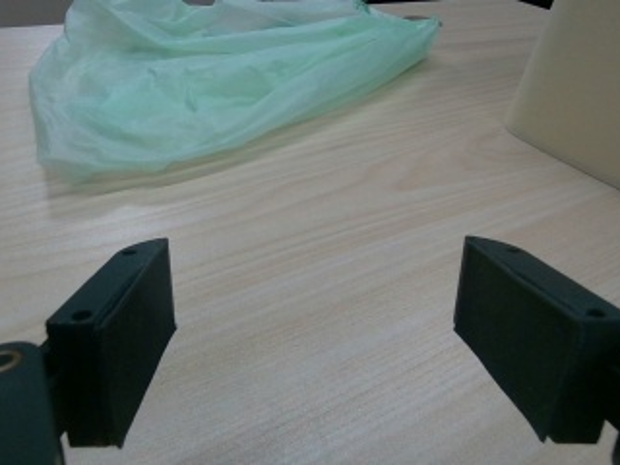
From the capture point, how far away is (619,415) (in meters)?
0.067

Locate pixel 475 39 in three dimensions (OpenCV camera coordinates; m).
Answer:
(0.189, -0.221, 0.493)

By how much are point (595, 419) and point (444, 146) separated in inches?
9.45

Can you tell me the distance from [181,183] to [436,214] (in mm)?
140

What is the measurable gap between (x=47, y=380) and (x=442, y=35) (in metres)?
0.531

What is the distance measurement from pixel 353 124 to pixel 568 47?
136mm

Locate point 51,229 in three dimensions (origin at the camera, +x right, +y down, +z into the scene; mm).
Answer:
(-121, -1, 188)

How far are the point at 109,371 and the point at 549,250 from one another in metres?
0.218

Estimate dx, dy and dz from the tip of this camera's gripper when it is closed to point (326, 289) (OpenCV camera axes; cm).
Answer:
(0.5, 1.7, 6.8)

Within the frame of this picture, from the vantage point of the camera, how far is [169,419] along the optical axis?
0.132m

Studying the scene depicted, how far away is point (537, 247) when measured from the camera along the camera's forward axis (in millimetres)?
222

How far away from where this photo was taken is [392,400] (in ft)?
0.486

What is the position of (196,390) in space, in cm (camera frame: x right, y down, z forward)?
(-3.9, 5.4, 14.1)

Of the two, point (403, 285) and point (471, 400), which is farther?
point (403, 285)

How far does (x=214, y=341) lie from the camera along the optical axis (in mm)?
156

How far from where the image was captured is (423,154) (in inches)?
11.00

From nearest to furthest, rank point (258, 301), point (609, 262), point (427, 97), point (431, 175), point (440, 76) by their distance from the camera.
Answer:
point (258, 301), point (609, 262), point (431, 175), point (427, 97), point (440, 76)

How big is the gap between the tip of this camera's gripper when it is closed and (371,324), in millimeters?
68

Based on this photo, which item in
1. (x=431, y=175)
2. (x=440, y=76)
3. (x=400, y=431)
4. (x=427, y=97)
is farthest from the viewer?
(x=440, y=76)

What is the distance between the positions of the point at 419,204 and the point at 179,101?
0.165 meters

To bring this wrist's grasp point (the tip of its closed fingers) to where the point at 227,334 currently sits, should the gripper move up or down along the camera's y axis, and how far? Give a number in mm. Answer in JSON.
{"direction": "down", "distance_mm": 31}

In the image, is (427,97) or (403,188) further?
(427,97)

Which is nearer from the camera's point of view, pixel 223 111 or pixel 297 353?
pixel 297 353

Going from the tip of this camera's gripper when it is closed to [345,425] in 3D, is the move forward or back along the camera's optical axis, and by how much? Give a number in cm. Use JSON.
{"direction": "forward", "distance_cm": 2.5}

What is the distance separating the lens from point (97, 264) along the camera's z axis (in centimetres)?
17.6

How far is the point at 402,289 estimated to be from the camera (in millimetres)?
188

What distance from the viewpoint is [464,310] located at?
0.101m
